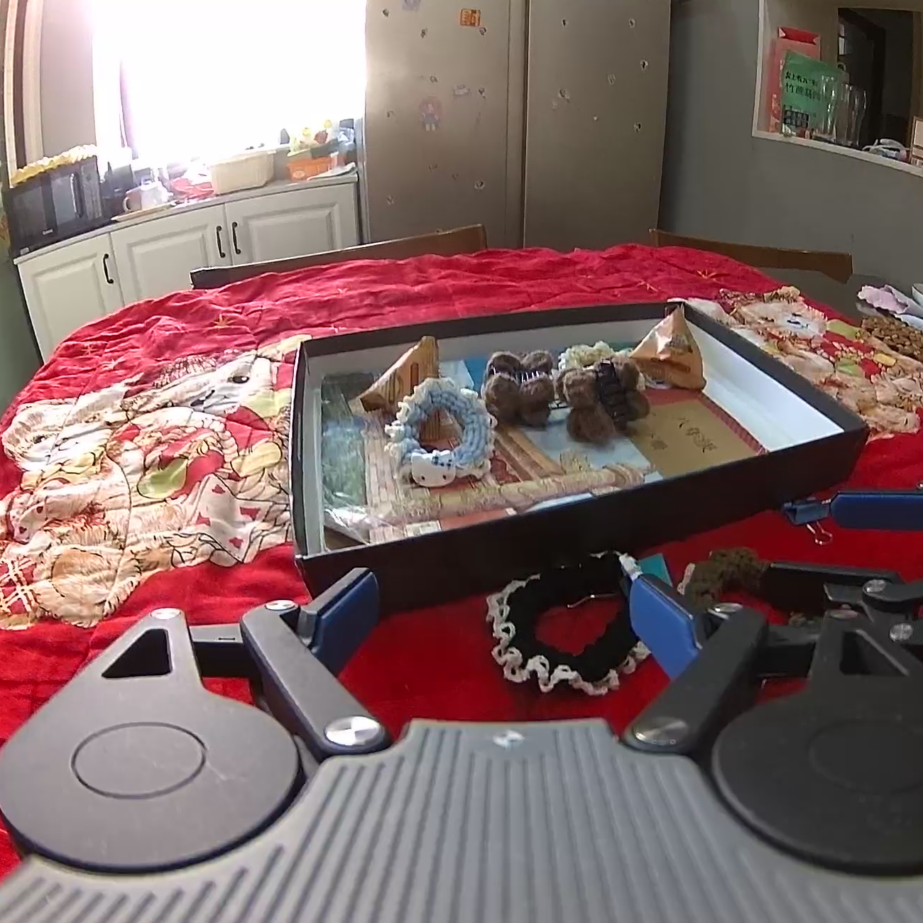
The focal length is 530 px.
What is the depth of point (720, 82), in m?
1.180
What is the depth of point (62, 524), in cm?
23.4
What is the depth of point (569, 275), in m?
0.606
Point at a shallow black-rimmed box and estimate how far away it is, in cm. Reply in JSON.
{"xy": [458, 569], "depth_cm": 20.8}
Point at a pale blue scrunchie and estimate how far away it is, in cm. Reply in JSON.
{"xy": [434, 469], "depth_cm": 26.7}
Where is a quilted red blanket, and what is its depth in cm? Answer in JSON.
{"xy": [103, 504], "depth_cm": 25.3}
